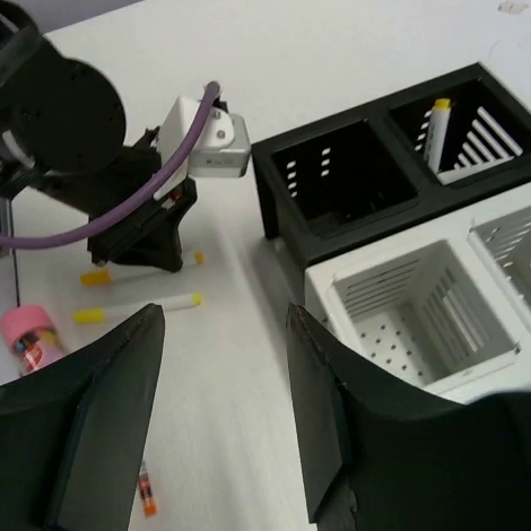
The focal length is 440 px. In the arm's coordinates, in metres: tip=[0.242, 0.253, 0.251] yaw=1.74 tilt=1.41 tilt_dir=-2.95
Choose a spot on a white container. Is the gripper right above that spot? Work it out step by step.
White container: at (446, 295)
Spot straight below the gripper: (271, 432)
Gap right in the image ≈ 0.122 m
Gap up in the image ≈ 0.067 m
Image right, in the arm's axes = (cos(yaw), sin(yaw)) = (cos(1.74), sin(1.74)) = (-0.168, 0.986)
Image up, in the arm's axes = (-sin(yaw), cos(yaw)) = (-0.986, -0.168)
Move = gap right · image right + gap up · image up = 0.122 · (-0.168, 0.986) + 0.067 · (-0.986, -0.168) = (-0.087, 0.109) m
Goal = tip + move = (0.242, 0.253) + (-0.087, 0.109) = (0.155, 0.362) m
Length of the move = √((-0.087)² + 0.109²) = 0.139 m
Lined up (within 0.02 m)? 0.139 ≥ 0.02, so no
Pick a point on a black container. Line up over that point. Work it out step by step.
Black container: at (412, 158)
Spot straight below the gripper: (271, 432)
Gap right in the image ≈ 0.108 m
Gap up in the image ≈ 0.151 m
Image right, in the arm's axes = (cos(yaw), sin(yaw)) = (cos(1.74), sin(1.74)) = (-0.168, 0.986)
Image up, in the arm's axes = (-sin(yaw), cos(yaw)) = (-0.986, -0.168)
Move = gap right · image right + gap up · image up = 0.108 · (-0.168, 0.986) + 0.151 · (-0.986, -0.168) = (-0.167, 0.081) m
Goal = tip + move = (0.242, 0.253) + (-0.167, 0.081) = (0.075, 0.334) m
Length of the move = √((-0.167)² + 0.081²) = 0.186 m
Lined up already (within 0.02 m)? 0.186 ≥ 0.02, so no
